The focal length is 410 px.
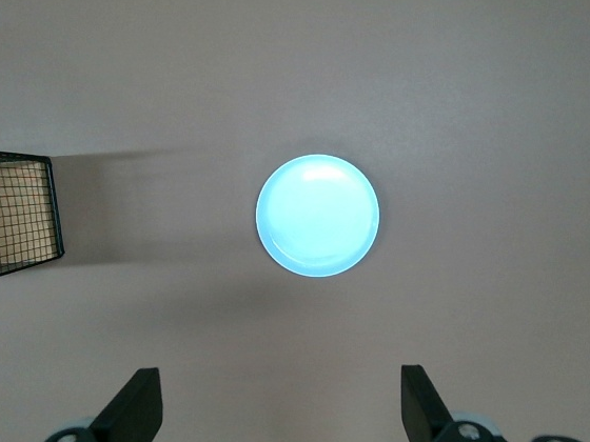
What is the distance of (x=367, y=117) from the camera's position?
1.991 ft

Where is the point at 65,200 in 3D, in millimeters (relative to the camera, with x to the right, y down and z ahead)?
(-360, -32, 650)

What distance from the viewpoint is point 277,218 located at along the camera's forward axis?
2.078 feet

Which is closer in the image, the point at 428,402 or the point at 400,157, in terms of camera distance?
the point at 428,402

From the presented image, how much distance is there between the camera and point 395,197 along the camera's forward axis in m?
0.619

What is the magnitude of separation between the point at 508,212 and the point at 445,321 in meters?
0.196

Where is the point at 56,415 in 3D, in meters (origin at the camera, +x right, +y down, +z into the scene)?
(-0.405, 0.331, 0.696)

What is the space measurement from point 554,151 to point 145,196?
2.056 feet

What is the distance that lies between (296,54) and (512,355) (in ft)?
1.899

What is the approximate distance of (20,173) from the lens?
608 mm

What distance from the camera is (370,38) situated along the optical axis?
593 millimetres

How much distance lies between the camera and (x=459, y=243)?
62.1 cm

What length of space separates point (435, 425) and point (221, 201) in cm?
55.4

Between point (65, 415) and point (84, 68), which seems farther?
point (65, 415)

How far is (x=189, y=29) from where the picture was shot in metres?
0.607

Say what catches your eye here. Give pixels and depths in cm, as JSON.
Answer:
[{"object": "plate", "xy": [317, 216], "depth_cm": 62.9}]

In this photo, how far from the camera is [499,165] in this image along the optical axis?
0.603 metres

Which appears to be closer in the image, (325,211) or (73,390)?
(325,211)
